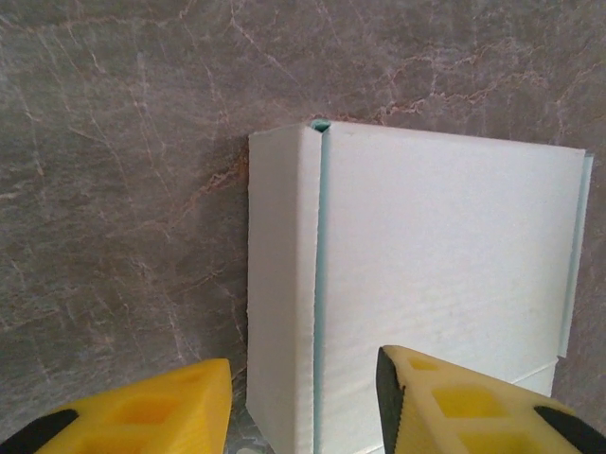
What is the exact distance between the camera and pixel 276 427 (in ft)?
0.38

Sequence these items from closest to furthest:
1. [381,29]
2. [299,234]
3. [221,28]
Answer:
[299,234], [221,28], [381,29]

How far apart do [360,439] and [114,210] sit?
0.10m

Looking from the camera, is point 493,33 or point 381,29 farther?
point 493,33

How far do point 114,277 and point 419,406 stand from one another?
9.3 centimetres

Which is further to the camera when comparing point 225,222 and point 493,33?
point 493,33

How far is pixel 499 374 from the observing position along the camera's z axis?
15.5 centimetres

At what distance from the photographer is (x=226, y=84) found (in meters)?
0.12

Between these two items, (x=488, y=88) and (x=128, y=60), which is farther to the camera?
(x=488, y=88)

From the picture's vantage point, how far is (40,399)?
0.351 feet

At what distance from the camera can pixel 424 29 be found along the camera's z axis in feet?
0.54

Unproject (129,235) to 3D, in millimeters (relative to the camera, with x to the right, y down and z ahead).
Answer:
(-52, 2, 113)

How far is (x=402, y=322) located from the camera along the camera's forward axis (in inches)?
4.71

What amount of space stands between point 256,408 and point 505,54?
0.686ft

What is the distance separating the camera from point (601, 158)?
0.27 metres

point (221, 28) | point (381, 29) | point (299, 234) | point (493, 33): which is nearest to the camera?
point (299, 234)

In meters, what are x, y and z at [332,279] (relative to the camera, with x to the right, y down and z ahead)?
(0.009, 0.014, 0.102)

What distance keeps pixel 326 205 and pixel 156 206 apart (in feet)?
0.18

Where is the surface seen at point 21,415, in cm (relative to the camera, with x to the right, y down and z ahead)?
(-7.9, 5.3, 10.5)

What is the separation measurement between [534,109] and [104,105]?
0.23m

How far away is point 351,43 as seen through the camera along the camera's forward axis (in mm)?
145

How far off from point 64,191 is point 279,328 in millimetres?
72

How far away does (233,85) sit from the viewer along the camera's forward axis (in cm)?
12.3
